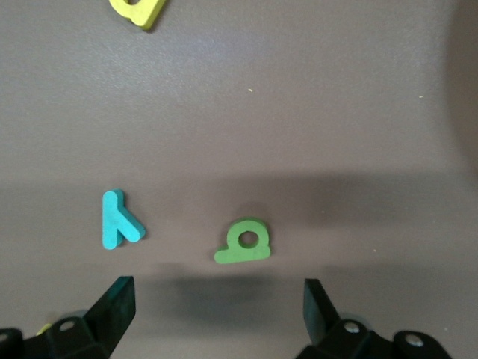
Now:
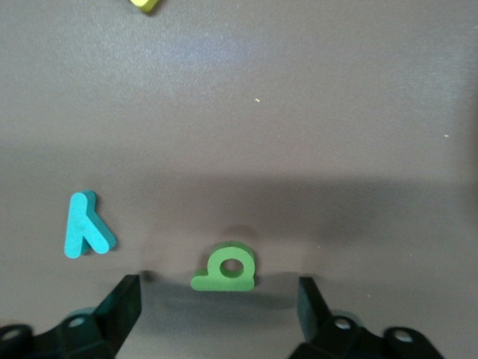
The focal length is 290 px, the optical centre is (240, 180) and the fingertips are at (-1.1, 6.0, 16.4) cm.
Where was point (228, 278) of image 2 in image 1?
[246, 248]
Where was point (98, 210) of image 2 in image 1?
[127, 205]
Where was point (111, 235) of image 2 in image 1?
[140, 225]
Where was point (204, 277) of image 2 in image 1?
[225, 250]
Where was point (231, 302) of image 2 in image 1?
[251, 274]
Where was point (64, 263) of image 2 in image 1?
[103, 254]
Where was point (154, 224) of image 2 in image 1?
[176, 211]
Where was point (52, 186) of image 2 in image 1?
[85, 190]
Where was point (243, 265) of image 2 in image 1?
[258, 236]
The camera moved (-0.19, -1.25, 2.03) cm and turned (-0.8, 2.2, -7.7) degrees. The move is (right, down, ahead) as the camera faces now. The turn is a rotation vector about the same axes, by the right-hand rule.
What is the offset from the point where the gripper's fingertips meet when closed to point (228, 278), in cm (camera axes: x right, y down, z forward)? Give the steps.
Same point in image 1: (246, 248)
Lens distortion: small
Without the rotation = (246, 248) rotated by (0.8, -2.2, 7.7) degrees = (226, 243)
Shift in y = 243 - 278 = -35 px
Pixels from centre = 243 - 180 = 63 px
Depth = (focal length × move down - pixels from centre × move ahead) / shift = (290 × (-1.25) - 63 × 2.03) / (-35) = (-362.5 - 127.89) / (-35) = -490.39 / (-35) = 14.0 cm
Right of the camera = (x - centre x) × depth / focal length = (228 - 240) × 14.0 / 290 = -0.6 cm
Down from the camera = (y - centre y) × depth / focal length = (278 - 180) × 14.0 / 290 = 4.7 cm
From the fingertips = (right, down, depth) - fingertips = (-0.6, 4.7, 14.0) - (-1.1, 6.0, 16.4) = (0.5, -1.3, -2.4) cm
Between the fingers? maybe
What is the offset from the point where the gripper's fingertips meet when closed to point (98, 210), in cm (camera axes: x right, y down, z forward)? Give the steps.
Same point in image 1: (127, 205)
Lens distortion: small
Without the rotation = (127, 205) rotated by (0.8, -2.2, 7.7) degrees = (112, 185)
Shift in y = 185 - 210 = -25 px
Pixels from centre = 185 - 180 = 5 px
Depth = (focal length × move down - pixels from centre × move ahead) / shift = (290 × (-1.25) - 5 × 2.03) / (-25) = (-362.5 - 10.15) / (-25) = -372.65 / (-25) = 14.9 cm
Right of the camera = (x - centre x) × depth / focal length = (98 - 240) × 14.9 / 290 = -7.3 cm
Down from the camera = (y - centre y) × depth / focal length = (210 - 180) × 14.9 / 290 = 1.5 cm
From the fingertips = (right, down, depth) - fingertips = (-7.3, 1.5, 14.9) - (-1.1, 6.0, 16.4) = (-6.2, -4.5, -1.5) cm
Between the fingers? no
